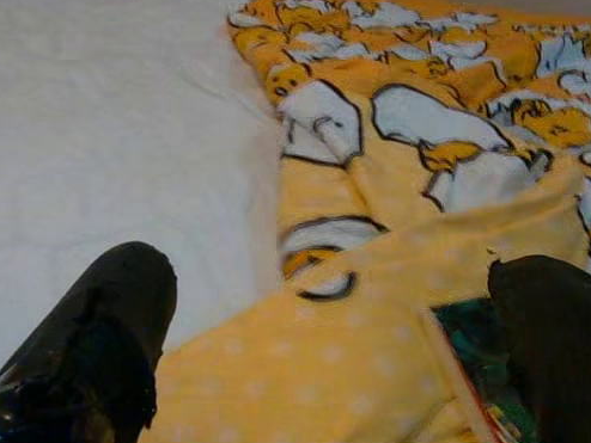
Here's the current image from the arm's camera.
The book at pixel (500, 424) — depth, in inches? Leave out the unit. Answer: 9.9
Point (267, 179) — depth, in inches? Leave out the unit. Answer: 19.5
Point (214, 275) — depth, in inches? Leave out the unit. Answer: 14.9
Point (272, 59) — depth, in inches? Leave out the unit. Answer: 26.0
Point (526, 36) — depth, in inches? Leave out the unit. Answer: 39.9
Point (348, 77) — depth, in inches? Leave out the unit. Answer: 20.3
